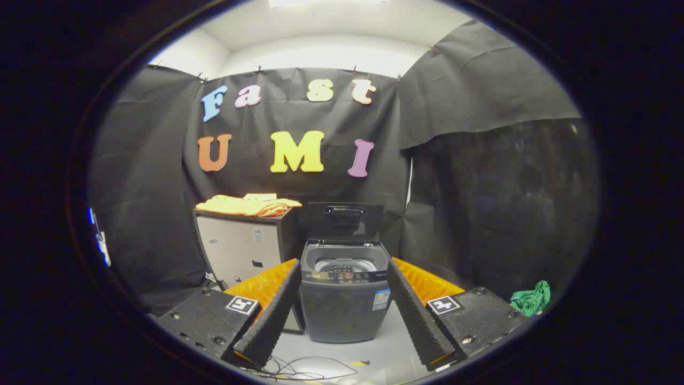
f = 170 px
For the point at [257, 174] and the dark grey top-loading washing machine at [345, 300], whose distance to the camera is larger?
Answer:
The point at [257, 174]
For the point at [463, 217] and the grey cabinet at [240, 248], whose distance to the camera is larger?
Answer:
The point at [463, 217]
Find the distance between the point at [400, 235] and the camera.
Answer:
Approx. 122.4 cm
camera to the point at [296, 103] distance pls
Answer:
Approx. 102.6 cm
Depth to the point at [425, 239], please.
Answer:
Approx. 102.1 cm
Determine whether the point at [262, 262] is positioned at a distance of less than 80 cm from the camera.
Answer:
Yes
